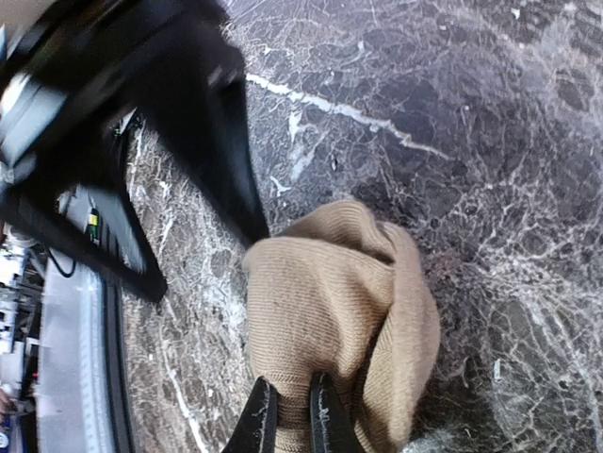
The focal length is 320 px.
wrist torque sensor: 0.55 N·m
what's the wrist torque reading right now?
0.55 N·m
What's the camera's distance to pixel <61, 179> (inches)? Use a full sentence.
The distance from the camera to pixel <61, 179> comes out to 3.7 inches.
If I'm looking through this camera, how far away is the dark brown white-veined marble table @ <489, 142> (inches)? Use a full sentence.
The distance from the camera to the dark brown white-veined marble table @ <489, 142> comes out to 3.6 inches.
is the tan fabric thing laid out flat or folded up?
folded up
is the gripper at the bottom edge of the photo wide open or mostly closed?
it's mostly closed, with its two fingertips close together.
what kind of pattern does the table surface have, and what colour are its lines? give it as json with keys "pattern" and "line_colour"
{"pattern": "marble veining", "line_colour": "white"}
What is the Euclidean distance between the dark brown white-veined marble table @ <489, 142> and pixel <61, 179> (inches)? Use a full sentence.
Measured point to point, the dark brown white-veined marble table @ <489, 142> and pixel <61, 179> are 5.9 inches apart.
